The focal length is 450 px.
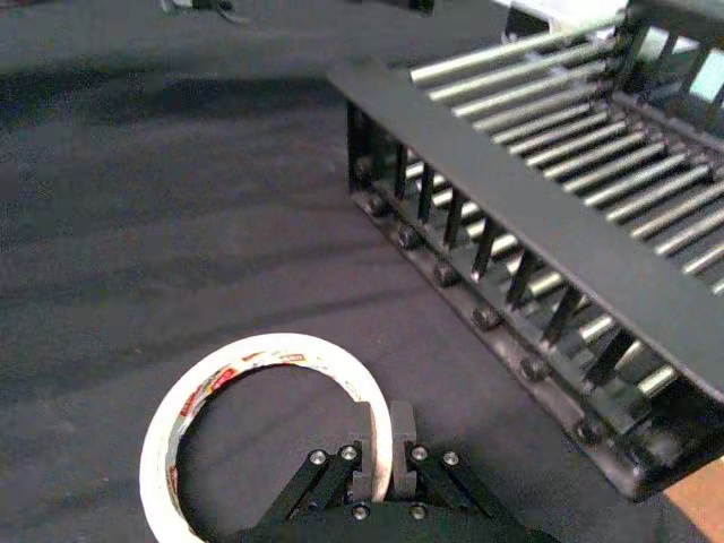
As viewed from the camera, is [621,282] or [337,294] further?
[337,294]

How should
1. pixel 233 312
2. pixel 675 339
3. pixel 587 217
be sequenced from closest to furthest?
pixel 675 339, pixel 587 217, pixel 233 312

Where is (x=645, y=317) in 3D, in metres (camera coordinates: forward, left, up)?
(0.116, -0.073, -0.010)

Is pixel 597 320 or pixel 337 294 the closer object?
pixel 597 320

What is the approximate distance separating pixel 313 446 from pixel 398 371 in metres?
0.05

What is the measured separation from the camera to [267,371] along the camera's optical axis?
8.06 inches

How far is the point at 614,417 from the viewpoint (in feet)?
0.53

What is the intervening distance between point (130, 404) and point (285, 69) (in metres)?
0.35

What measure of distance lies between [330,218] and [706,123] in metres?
0.26

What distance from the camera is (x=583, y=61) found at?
322 mm

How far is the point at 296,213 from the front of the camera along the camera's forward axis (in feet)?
0.92

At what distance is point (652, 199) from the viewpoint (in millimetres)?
263

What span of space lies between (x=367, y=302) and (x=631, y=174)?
0.21 meters

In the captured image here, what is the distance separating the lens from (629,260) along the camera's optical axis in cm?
12.9

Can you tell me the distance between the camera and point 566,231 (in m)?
0.14

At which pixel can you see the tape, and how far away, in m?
(284, 345), 0.199 m

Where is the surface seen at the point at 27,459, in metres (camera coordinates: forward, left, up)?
(0.179, 0.137, -0.074)

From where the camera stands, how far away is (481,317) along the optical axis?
0.677 feet
